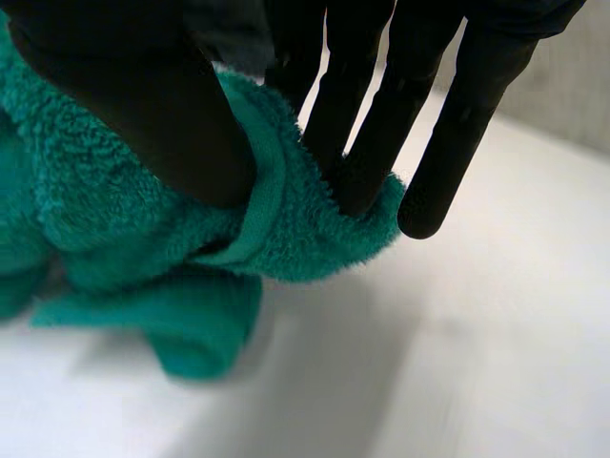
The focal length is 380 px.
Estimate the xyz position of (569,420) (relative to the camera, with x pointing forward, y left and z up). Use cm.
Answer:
(19.1, -13.7, -10.0)

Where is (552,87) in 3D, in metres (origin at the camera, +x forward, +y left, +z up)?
(0.547, -0.369, 0.204)

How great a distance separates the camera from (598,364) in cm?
22.3

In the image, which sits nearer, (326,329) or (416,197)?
(416,197)

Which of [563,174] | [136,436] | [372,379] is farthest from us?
[563,174]

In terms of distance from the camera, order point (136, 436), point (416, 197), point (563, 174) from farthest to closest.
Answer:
point (563, 174) → point (136, 436) → point (416, 197)

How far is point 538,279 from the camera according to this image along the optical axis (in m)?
0.28

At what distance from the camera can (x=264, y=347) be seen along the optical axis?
0.629 ft

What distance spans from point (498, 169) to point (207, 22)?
0.40m

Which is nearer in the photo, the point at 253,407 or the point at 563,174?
the point at 253,407

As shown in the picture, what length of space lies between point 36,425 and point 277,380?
0.10 m

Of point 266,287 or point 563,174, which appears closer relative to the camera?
point 266,287

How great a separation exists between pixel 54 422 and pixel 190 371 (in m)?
0.05

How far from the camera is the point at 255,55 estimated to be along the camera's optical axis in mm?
474

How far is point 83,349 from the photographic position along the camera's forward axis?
6.82 inches

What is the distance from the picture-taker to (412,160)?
40.5cm

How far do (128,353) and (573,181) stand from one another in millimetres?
525

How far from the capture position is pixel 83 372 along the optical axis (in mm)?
165

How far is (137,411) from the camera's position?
0.16 metres

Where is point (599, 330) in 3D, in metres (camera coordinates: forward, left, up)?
(0.247, -0.199, -0.070)

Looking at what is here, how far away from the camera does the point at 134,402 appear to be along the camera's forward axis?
16.0 centimetres

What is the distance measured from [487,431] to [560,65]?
559 millimetres
